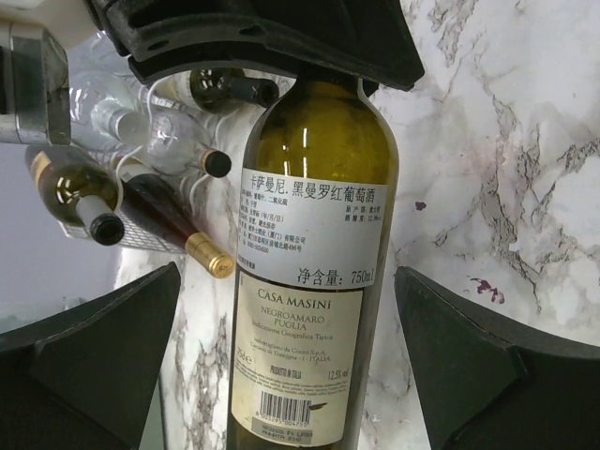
For the spot at pixel (106, 82) versus the bottle at (314, 281), the deeper object is the spot at pixel (106, 82).
The spot at pixel (135, 24) is at a depth of 111 mm.
The camera's distance to the spot at pixel (515, 308) comes out to 238 mm.
In camera coordinates, the spot at pixel (131, 416) has a depth of 108 mm.
The picture puts the spot at pixel (373, 377) at a depth of 293 mm.
Looking through the camera, the spot at pixel (200, 394) is about 430 mm away.
From the viewpoint of this photo, the spot at pixel (230, 127) is 507 mm away.
The estimated distance from the spot at pixel (373, 377) to the bottle at (314, 281) is 177 mm.
